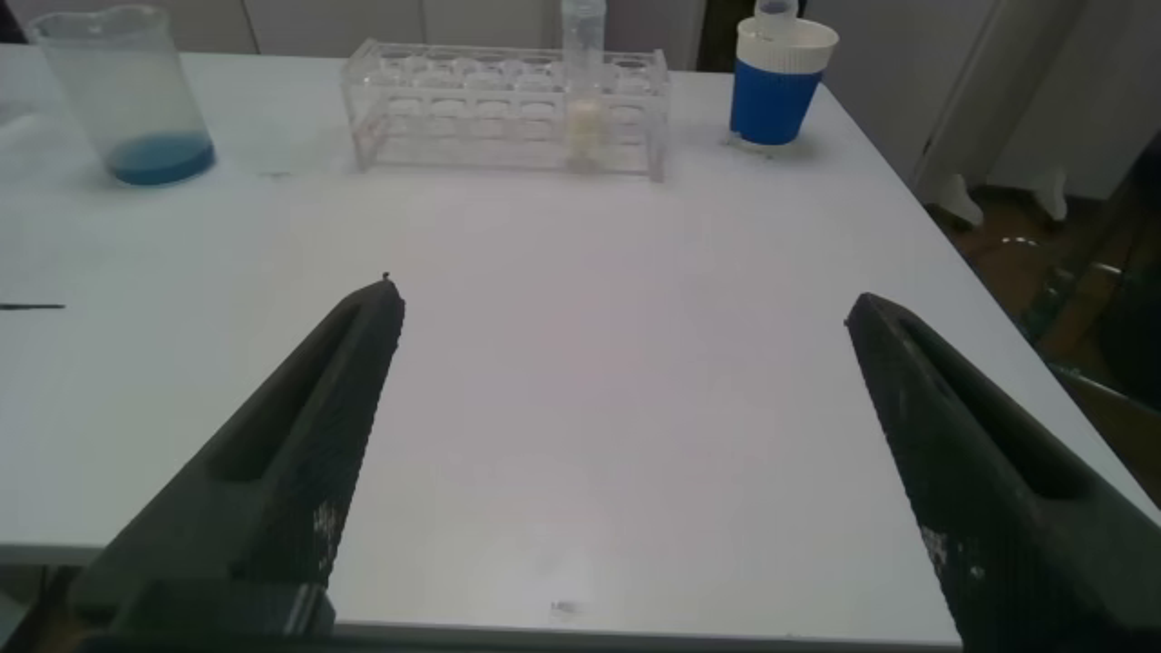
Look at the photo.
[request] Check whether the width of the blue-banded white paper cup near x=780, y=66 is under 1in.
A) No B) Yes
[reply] A
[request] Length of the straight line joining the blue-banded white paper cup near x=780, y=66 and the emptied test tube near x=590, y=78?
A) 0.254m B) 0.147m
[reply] B
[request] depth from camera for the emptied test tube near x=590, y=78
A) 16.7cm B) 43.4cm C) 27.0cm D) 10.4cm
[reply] B
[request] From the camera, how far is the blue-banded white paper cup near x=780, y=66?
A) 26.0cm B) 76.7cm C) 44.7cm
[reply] C
